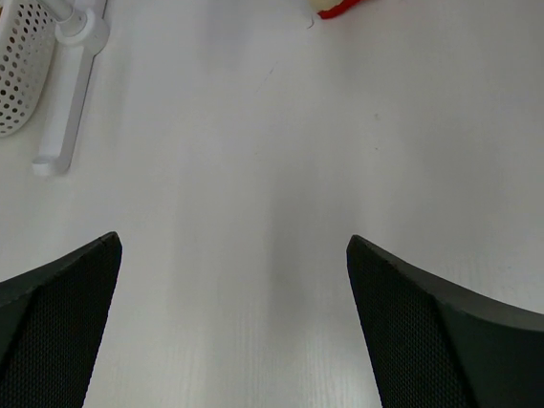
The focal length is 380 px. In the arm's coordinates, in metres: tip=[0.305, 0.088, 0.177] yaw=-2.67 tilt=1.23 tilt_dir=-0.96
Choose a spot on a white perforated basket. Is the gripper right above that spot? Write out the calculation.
White perforated basket: pixel (1, 99)
Where the gripper would land: (311, 284)
Gap right in the picture ≈ -0.317 m
Gap up in the picture ≈ 0.202 m
Picture right, in the arm's axes = (cos(yaw), sin(yaw)) = (cos(-2.67), sin(-2.67)) = (-0.891, -0.454)
Picture up, in the arm's axes = (-sin(yaw), cos(yaw)) = (0.454, -0.891)
Move = gap right × picture right + gap up × picture up = -0.317 × (-0.891, -0.454) + 0.202 × (0.454, -0.891) = (0.374, -0.036) m
Target = tip + move = (0.305, 0.088) + (0.374, -0.036) = (0.679, 0.052) m
Length of the move = √(0.374² + (-0.036)²) = 0.376 m
Lined up (within 0.02 m)? 0.376 ≥ 0.02, so no
